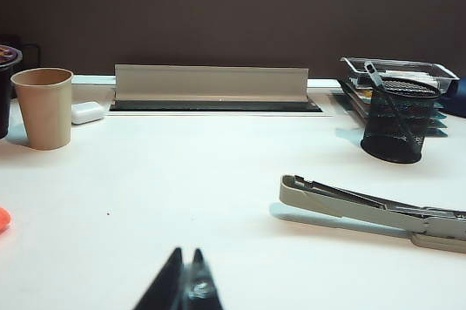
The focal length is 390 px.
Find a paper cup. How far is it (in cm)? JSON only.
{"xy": [44, 94], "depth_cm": 48.5}
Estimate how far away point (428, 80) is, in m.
0.678
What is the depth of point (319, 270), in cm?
35.1
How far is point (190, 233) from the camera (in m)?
0.386
